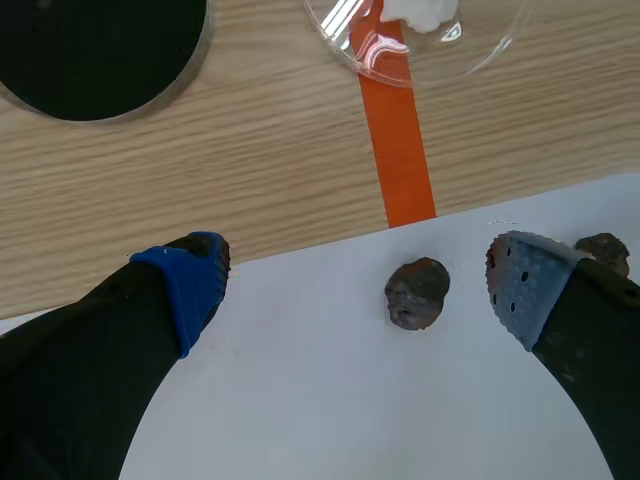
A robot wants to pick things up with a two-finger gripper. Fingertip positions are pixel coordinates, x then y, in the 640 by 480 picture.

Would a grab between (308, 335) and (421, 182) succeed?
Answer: No

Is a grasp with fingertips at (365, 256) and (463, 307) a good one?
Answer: Yes

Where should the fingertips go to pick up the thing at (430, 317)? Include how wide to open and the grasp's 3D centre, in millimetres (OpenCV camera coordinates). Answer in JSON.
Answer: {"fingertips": [[367, 264], [454, 315]], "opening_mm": 44, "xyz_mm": [36, 18, 163]}

